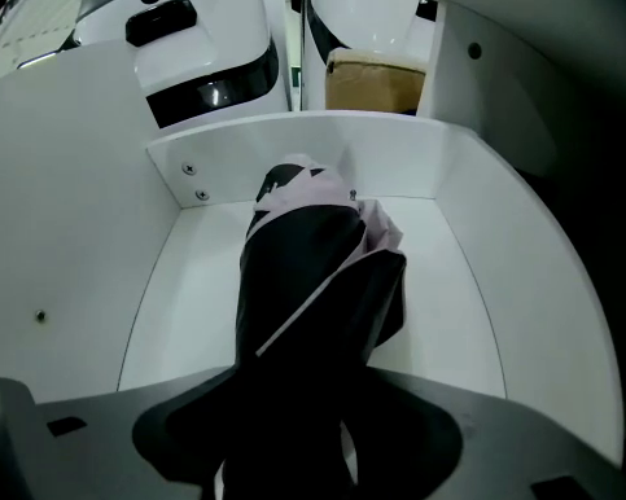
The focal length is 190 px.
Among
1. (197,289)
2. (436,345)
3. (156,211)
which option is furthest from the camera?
(156,211)

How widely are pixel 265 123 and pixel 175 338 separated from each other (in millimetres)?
190

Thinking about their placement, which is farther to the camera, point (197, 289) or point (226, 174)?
point (226, 174)

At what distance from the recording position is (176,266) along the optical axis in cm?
15.5

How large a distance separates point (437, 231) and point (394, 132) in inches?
3.85

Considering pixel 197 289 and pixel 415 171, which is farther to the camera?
pixel 415 171

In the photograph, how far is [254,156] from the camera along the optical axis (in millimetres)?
170

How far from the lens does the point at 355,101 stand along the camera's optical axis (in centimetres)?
25.8

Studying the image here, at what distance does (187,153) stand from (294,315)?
0.185 meters

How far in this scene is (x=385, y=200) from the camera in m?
0.201

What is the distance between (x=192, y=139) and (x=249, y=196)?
0.263 ft

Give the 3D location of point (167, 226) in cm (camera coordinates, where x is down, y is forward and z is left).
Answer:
(-3.0, 18.1, 15.8)

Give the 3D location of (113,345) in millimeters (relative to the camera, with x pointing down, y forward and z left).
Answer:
(73, 96, 156)

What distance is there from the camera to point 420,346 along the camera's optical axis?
11.6 cm

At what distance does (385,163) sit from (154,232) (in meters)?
0.240

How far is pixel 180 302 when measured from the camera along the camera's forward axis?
0.437 ft

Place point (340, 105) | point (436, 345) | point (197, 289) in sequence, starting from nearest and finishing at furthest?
point (436, 345)
point (197, 289)
point (340, 105)

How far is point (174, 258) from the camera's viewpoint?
0.527ft

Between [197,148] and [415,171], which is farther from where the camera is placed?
[415,171]

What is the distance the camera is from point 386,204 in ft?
0.646

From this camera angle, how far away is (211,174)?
7.01 inches

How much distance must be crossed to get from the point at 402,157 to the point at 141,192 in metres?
0.253

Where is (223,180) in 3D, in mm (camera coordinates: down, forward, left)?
(-73, 184, 90)
